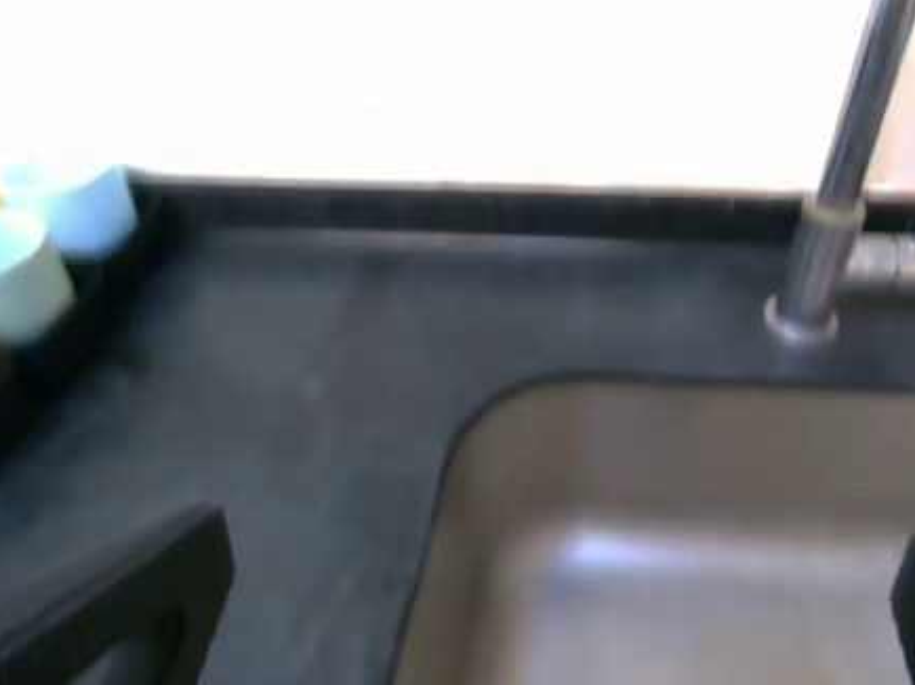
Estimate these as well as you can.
* **fingers to the faucet located at 850,160 forward along the gripper's pointing direction:** 319 mm.
* **L/R of the faucet located at 850,160 w.r.t. gripper:** Right.
